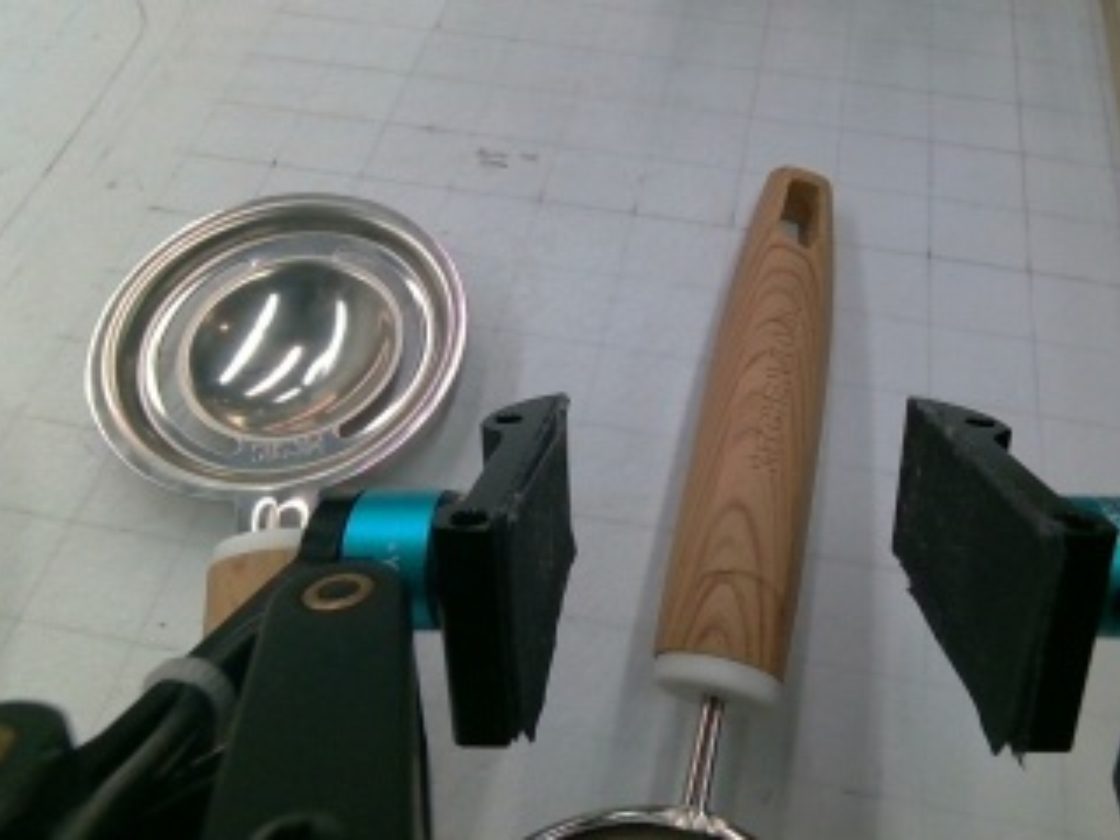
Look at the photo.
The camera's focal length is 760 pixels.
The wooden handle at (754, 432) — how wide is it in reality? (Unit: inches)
around 0.8 in
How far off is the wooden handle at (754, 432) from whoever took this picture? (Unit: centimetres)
around 13.2 cm
